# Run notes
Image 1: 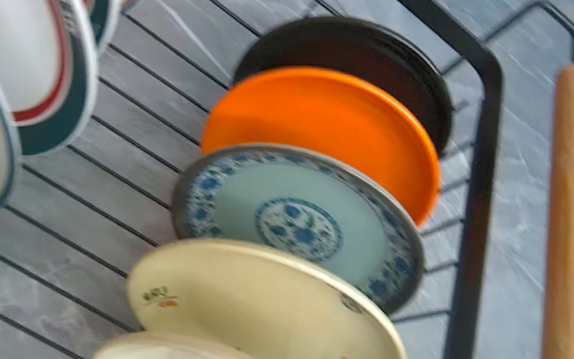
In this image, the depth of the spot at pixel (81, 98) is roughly 24 centimetres.
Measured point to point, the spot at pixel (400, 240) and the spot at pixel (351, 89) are 8 centimetres apart.
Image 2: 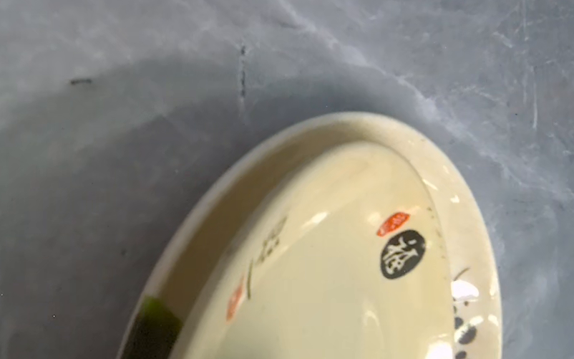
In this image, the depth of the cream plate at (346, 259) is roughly 13 centimetres.
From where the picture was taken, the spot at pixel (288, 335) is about 12 centimetres away.
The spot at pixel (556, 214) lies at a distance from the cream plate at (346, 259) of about 17 centimetres.
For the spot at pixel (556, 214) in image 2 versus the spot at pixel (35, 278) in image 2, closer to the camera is the spot at pixel (35, 278) in image 2.
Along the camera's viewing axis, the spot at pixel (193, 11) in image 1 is 41 centimetres out.
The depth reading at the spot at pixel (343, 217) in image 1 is 28 centimetres.
